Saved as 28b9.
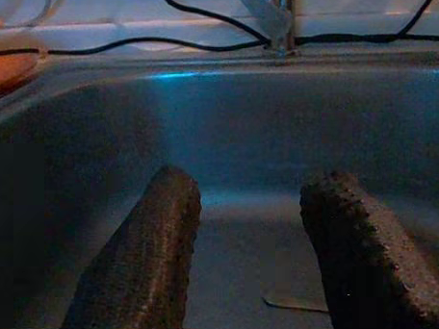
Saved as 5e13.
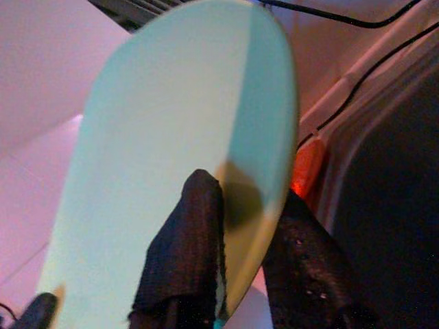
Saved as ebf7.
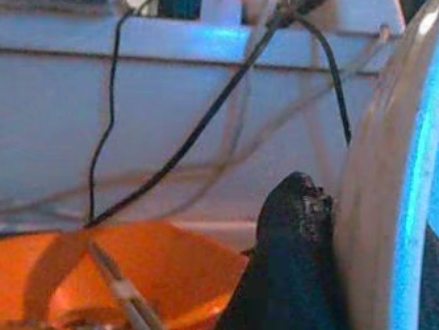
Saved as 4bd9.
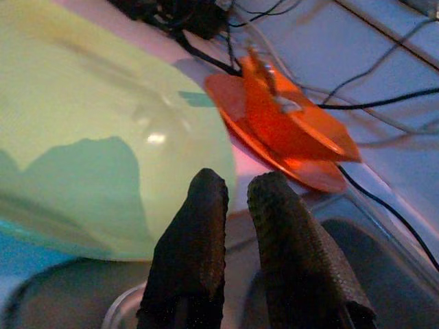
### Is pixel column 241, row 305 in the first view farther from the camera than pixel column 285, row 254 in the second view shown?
Yes.

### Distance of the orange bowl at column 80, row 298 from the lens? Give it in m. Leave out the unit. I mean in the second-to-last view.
0.401

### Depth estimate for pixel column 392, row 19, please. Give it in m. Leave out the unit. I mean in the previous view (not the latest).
0.485

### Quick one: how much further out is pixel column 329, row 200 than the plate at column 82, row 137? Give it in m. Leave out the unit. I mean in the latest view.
0.178

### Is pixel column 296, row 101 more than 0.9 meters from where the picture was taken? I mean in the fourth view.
No.

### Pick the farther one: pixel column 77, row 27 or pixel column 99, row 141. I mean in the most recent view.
pixel column 77, row 27

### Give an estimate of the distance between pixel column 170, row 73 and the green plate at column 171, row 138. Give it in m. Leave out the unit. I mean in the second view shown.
0.043

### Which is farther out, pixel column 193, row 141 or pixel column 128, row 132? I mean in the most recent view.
pixel column 193, row 141

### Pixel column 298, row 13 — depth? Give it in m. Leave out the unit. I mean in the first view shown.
0.464

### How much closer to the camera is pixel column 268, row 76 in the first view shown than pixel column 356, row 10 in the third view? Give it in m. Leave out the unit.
0.085

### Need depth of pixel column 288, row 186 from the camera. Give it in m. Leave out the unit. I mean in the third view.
0.088

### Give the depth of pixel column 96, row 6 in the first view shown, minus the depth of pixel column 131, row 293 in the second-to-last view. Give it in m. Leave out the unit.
0.160

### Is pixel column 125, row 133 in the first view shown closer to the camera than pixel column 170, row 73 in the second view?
No.

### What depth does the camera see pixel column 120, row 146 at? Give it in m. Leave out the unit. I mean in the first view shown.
0.412

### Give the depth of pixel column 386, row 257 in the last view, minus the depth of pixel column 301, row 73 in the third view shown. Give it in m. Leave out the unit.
-0.179

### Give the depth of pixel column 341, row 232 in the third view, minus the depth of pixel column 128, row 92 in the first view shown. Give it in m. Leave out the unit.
-0.329

